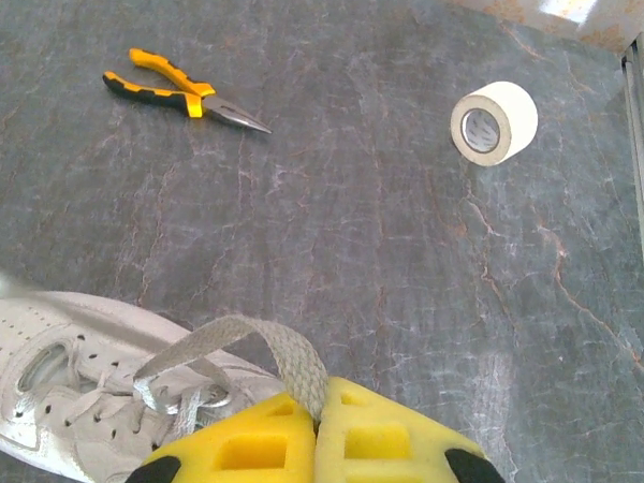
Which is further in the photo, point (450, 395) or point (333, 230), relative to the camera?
point (333, 230)

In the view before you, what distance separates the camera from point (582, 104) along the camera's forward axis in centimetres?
47.7

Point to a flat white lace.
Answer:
(296,360)

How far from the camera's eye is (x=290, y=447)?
0.066 metres

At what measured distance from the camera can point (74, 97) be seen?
0.380 metres

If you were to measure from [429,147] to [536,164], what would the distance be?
0.358 ft

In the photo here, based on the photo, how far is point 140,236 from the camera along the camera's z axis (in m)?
0.321

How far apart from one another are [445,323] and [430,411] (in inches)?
2.62

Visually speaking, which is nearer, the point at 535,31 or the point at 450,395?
the point at 450,395

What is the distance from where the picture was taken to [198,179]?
354mm

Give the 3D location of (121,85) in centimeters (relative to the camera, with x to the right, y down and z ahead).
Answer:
(-18.0, -14.0, 37.6)

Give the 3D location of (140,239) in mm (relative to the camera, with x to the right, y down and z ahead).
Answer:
(-138, -1, 319)

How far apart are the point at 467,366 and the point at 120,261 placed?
26.5 cm

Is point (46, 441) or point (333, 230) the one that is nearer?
point (46, 441)

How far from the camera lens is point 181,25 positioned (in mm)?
450

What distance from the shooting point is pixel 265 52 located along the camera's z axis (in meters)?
0.446

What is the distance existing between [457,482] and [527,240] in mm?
356

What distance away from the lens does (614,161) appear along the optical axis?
43.7 cm
